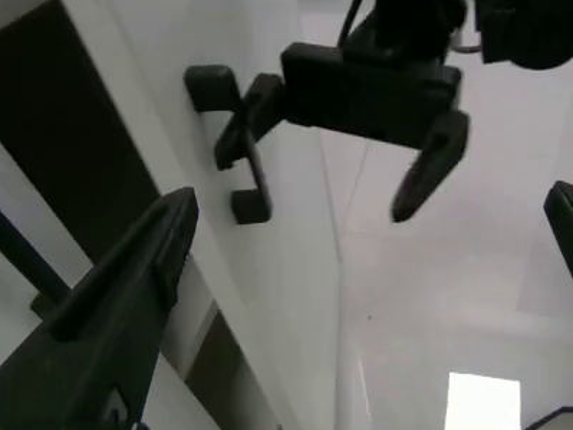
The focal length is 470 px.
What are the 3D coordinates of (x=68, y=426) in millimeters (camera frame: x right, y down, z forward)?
(-31, 30, 69)

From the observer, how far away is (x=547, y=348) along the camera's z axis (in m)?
0.75

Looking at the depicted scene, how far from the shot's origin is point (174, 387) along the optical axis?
409 millimetres

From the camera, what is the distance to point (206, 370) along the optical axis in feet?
1.51

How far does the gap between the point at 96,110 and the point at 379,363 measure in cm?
65.5

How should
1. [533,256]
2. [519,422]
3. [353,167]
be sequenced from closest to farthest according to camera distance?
[519,422]
[533,256]
[353,167]

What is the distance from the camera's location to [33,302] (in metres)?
0.27

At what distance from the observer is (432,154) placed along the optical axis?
237 mm

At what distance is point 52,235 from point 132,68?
141 millimetres

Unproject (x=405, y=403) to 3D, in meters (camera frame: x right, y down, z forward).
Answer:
(0.198, 0.313, 0.752)

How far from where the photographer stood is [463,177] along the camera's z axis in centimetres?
103.6

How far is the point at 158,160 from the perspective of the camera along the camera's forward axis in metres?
0.22

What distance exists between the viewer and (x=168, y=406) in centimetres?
40.2

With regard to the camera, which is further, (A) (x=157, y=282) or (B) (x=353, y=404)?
(B) (x=353, y=404)

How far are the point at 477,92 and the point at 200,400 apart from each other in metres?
1.10

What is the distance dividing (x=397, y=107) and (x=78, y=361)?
23.3 cm

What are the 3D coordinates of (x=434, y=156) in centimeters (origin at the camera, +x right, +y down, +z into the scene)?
(7.6, -3.0, 23.6)

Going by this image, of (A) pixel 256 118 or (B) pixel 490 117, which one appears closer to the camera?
(A) pixel 256 118

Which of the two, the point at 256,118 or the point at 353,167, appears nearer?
the point at 256,118

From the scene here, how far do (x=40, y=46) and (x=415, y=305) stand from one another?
2.430 feet

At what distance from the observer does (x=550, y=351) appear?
0.75 meters

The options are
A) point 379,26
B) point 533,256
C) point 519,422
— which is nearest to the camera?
point 379,26

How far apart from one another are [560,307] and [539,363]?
12.3cm
